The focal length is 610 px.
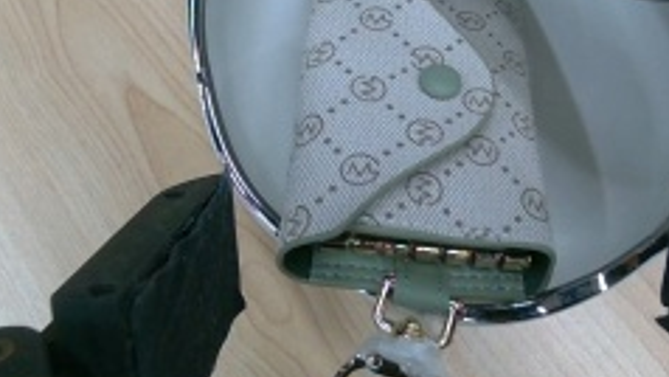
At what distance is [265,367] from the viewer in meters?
0.23

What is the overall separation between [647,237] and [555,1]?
86 millimetres

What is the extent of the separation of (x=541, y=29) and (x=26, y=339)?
0.16m

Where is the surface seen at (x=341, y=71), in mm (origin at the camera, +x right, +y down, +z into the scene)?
(2, -29, 150)

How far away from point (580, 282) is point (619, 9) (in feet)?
0.24

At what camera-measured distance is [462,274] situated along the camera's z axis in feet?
0.45

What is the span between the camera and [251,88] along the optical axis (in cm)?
16.6

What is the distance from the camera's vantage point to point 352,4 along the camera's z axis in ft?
0.53

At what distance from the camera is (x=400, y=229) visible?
0.13 m

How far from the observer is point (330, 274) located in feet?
0.46

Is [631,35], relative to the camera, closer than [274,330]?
Yes

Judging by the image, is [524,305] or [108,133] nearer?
[524,305]

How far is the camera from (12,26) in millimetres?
228

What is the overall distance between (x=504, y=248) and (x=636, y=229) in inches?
1.16

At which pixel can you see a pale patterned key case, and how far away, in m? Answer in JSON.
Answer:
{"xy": [417, 133], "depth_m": 0.139}

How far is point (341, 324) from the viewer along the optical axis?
223 mm

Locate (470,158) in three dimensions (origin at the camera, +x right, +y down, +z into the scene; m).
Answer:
(0.032, -0.007, 0.142)

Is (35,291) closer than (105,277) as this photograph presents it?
No

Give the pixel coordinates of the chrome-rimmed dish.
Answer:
[231, 173]
